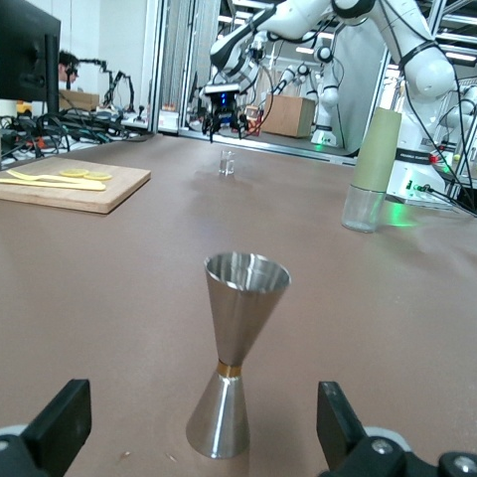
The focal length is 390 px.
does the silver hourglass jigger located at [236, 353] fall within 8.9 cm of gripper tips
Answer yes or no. yes
